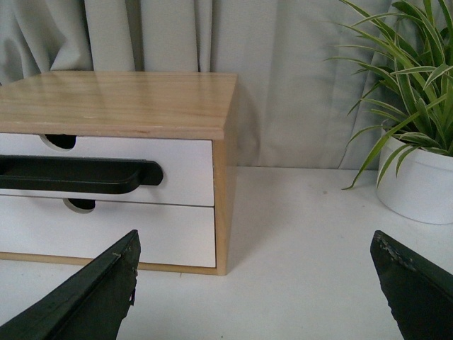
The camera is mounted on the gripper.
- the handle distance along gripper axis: 6.3 inches
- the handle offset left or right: 6.1 inches left
